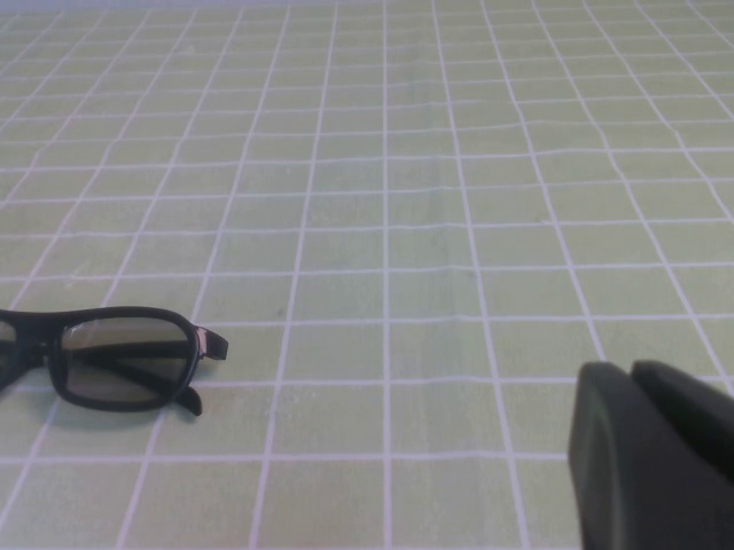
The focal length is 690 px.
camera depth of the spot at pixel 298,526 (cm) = 27
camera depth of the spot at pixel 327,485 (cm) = 28
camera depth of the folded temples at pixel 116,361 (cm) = 33
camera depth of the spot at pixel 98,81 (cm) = 65
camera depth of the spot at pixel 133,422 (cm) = 32
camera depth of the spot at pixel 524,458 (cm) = 29
